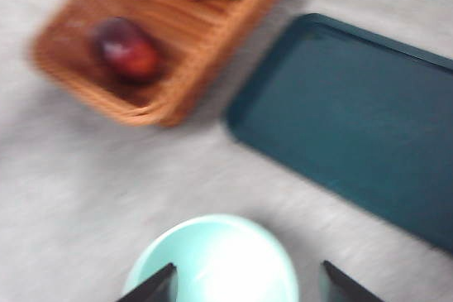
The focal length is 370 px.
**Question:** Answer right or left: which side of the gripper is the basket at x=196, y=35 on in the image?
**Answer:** left

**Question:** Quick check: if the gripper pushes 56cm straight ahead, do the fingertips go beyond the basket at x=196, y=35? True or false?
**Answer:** true

